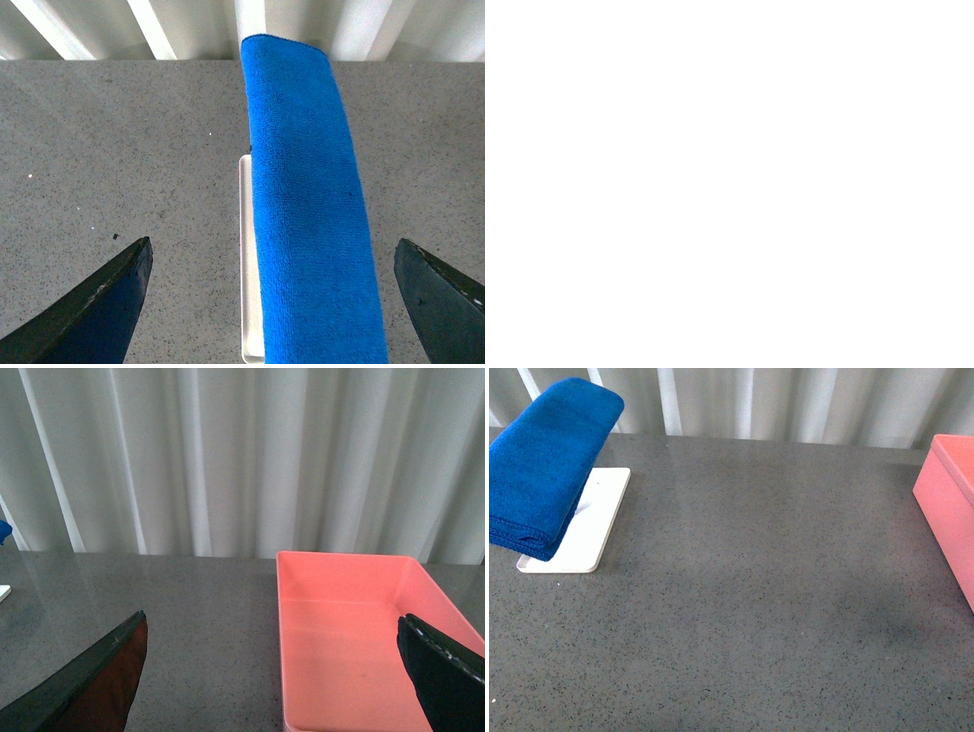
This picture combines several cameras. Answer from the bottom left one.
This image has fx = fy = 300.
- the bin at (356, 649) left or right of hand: Right
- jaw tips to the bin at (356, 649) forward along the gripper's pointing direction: 25.4 cm
